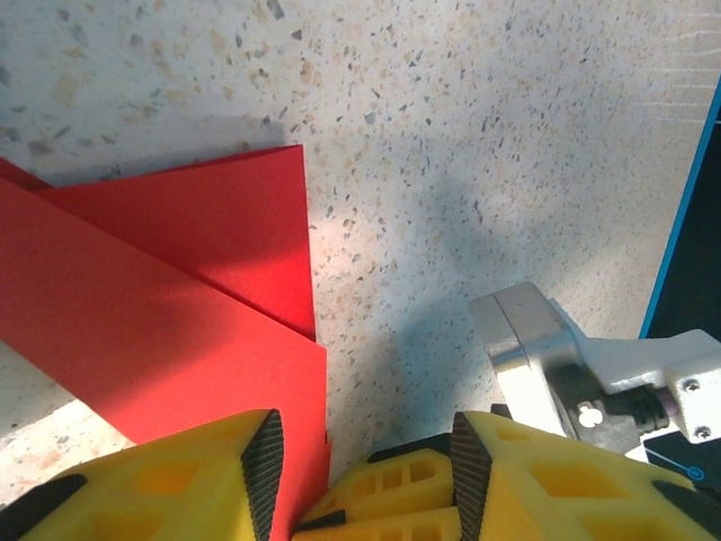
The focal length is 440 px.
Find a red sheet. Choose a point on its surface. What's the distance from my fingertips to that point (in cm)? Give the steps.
Where the fingertips would meet: at (366, 431), depth ≈ 9.3 cm
Red sheet: at (163, 354), depth ≈ 10.4 cm
Ahead = object depth − fingertip depth = 10.4 − 9.3 = 1.1 cm
Right of the fingertips ≈ -4.8 cm
Down from the fingertips ≈ -1.4 cm
Straight-line distance = √(ahead² + right² + down²) = √(1.1² + (-4.8)² + (-1.4)²) = 5.1 cm
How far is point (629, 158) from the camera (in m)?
0.302
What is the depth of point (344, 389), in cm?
15.9
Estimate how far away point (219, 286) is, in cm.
11.0
